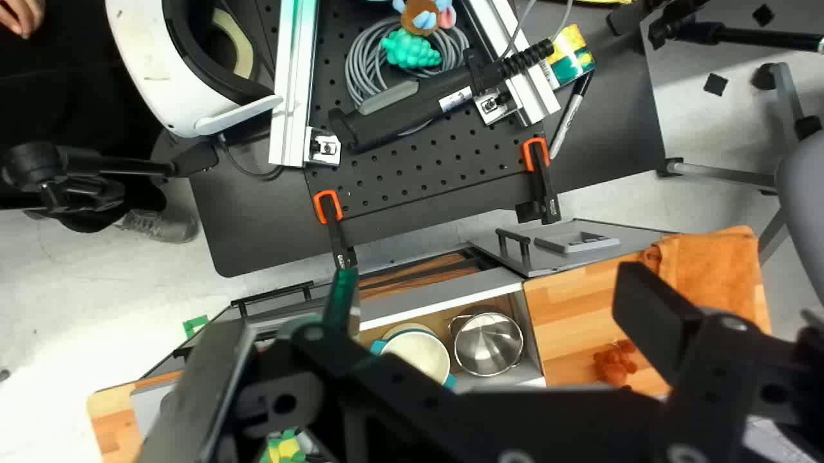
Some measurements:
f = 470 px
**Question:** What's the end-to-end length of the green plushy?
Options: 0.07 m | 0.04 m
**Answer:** 0.07 m

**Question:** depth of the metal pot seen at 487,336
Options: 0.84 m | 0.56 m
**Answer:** 0.84 m

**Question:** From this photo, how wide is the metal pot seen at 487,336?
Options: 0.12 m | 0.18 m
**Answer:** 0.12 m

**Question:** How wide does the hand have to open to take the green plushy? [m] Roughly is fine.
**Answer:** 0.04 m

